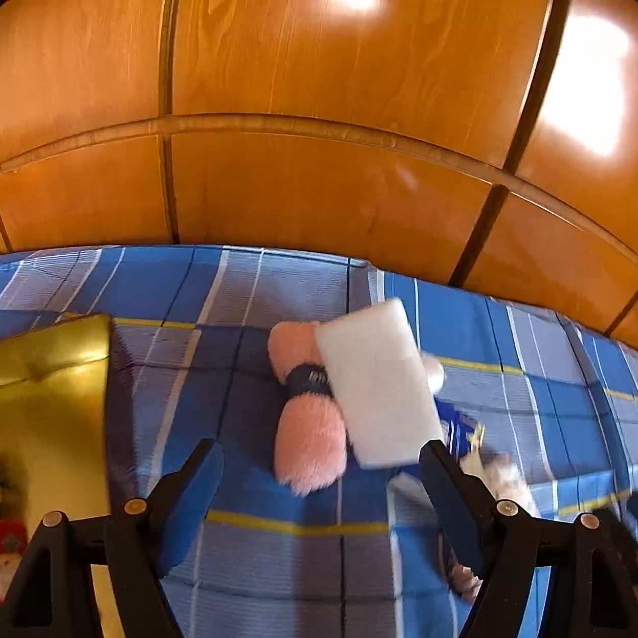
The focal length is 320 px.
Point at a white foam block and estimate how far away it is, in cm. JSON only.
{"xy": [369, 352], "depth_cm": 17.3}
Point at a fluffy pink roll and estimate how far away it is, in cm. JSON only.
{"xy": [310, 439], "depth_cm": 17.5}
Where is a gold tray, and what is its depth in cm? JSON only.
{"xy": [62, 384], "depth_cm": 20.1}
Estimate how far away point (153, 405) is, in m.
0.207
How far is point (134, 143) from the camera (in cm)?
24.5
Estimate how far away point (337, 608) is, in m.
0.142
